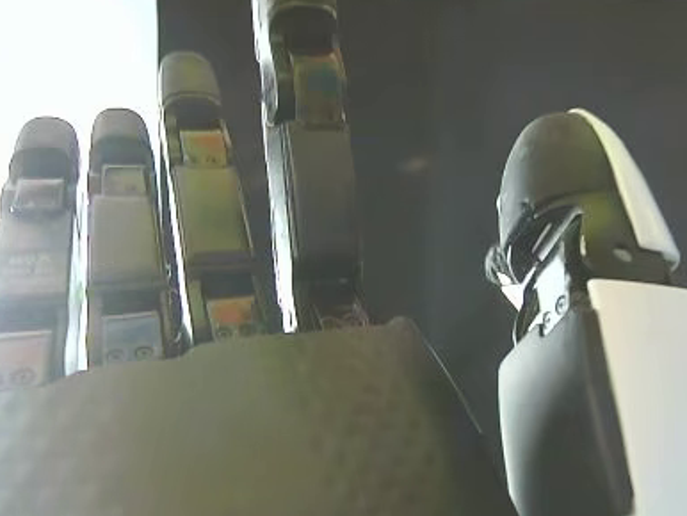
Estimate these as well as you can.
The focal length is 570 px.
How much is the distance from the surface at (557, 59) to the surface at (476, 129)? Answer in a sentence.
It comes to 11.4 cm.
How much is the distance from the surface at (6, 98) to the surface at (444, 146)? Answer in a sentence.
It comes to 45.7 cm.
How much is the distance from the surface at (438, 145) to the surface at (509, 8)? Answer in a sentence.
It comes to 16.6 cm.
Would the surface at (557, 59) be farther from the viewpoint than the surface at (6, 98)?
yes
From the camera, how far is the surface at (509, 8)? Answer in a sentence.
Its depth is about 61.2 cm.
Please tell me the depth of the surface at (367, 107) as seen from the camera. Tell me briefly.
Around 67.9 cm.
